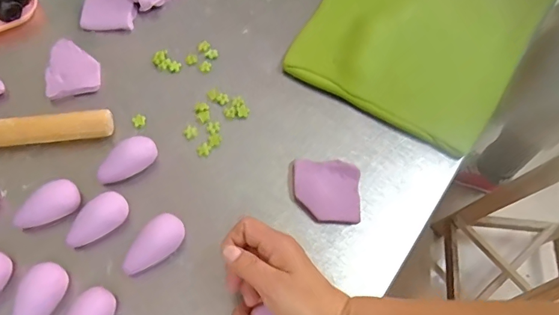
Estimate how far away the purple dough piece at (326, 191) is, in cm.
49.1
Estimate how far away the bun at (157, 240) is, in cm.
44.9
